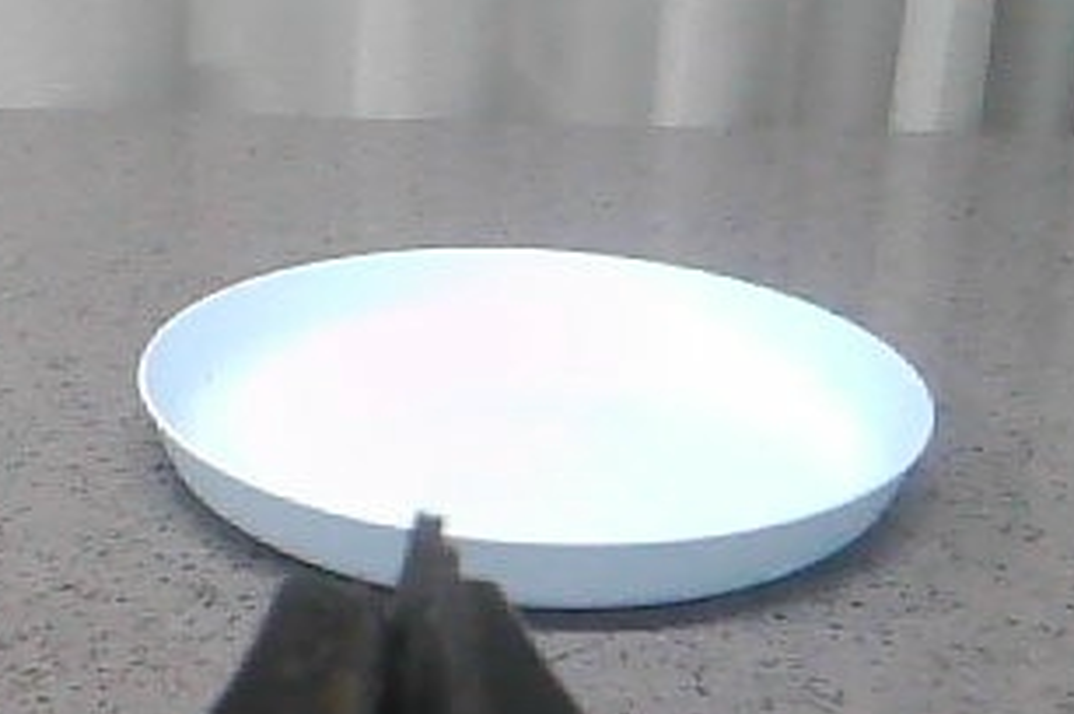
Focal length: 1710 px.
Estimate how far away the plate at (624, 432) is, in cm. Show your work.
Physical size ≈ 17.5 cm
Opposite edges: (140, 387), (913, 464)
Size in pixels = √((913 − 140)² + (464 − 387)²) = 777 px
Distance from the camera = focal length × physical size ÷ size in pixels = 1710 × 17.5 ÷ 777 = 38.5 cm
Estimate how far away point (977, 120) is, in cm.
76.0
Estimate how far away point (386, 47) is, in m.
0.739
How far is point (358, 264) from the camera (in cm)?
48.6
